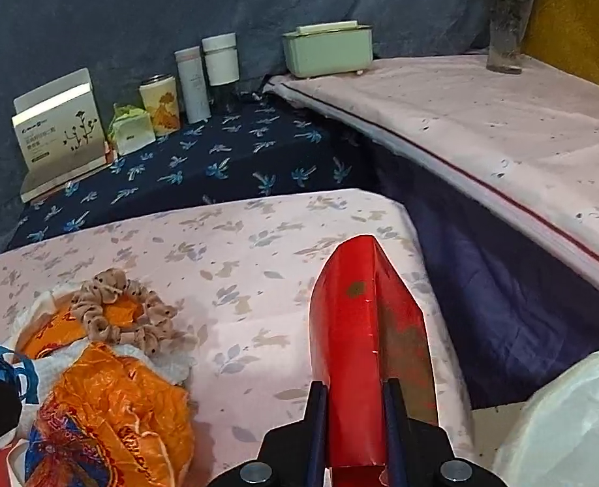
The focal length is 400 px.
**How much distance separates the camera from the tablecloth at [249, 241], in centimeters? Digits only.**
40.8

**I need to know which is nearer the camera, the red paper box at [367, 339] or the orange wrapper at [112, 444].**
red paper box

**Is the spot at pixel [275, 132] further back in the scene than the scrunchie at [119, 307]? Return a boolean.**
True

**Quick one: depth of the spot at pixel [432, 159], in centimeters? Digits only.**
46.6

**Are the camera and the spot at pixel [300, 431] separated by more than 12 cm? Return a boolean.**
False

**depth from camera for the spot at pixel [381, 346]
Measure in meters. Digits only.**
0.122

